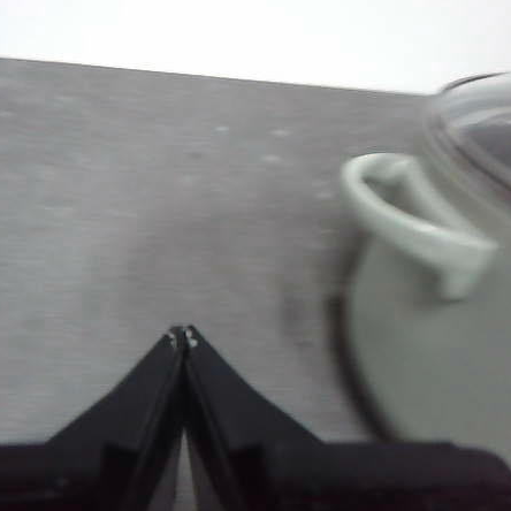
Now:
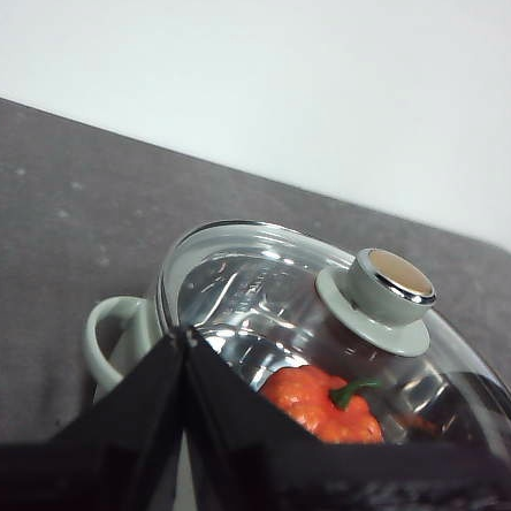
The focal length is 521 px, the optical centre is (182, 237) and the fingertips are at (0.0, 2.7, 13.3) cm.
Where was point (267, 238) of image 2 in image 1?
out of view
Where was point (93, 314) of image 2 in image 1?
[352, 169]
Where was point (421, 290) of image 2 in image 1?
out of view
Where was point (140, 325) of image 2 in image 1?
[415, 181]
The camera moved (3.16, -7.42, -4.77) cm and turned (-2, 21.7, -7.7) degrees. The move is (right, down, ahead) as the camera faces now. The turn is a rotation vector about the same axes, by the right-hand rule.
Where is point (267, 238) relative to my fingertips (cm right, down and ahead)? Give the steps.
Match in image 1: out of view, so can't triangulate
Depth: about 39.3 cm
Right of the camera = (x - centre x) * depth / focal length = (267 - 182) * 39.3 / 521 = 6.4 cm
Down from the camera = (y - centre y) * depth / focal length = (238 - 237) * 39.3 / 521 = 0.1 cm
Offset = (right, down, depth) - fingertips = (6.4, 0.1, 39.3) - (0.0, 2.7, 13.3) = (6.4, -2.6, 26.0) cm
Between the fingers? no
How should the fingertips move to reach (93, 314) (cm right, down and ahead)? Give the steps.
Match in image 1: (352, 169)
Lens distortion: small
Corrected for the turn = (352, 169) rotated by (2, -21.7, 7.7) degrees = (158, 164)
Parallax in y = 164 - 314 = -150 px
Pixels from centre = 164 - 237 = -73 px
Depth = (focal length * move down - pixels from centre * move ahead) / parallax = (521 * (-7.42) - (-73) * (-4.77)) / (-150) = (-3865.82 - 348.21) / (-150) = -4214.03 / (-150) = 28.1 cm
Right of the camera = (x - centre x) * depth / focal length = (93 - 182) * 28.1 / 521 = -4.8 cm
Down from the camera = (y - centre y) * depth / focal length = (314 - 237) * 28.1 / 521 = 4.2 cm
Offset = (right, down, depth) - fingertips = (-4.8, 4.2, 28.1) - (0.0, 2.7, 13.3) = (-4.8, 1.5, 14.8) cm
Between the fingers? no
